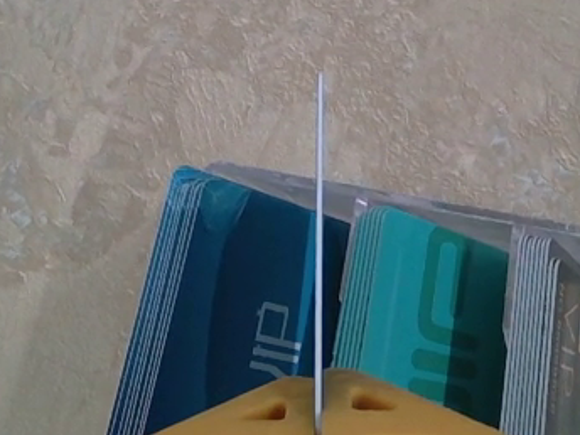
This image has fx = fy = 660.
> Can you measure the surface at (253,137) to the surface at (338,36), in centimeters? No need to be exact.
4
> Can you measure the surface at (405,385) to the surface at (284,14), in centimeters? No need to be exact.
14
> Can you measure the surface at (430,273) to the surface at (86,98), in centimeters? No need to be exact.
15
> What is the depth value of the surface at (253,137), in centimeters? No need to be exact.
21
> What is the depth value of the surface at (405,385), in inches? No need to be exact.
5
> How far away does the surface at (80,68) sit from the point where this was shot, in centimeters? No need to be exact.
23
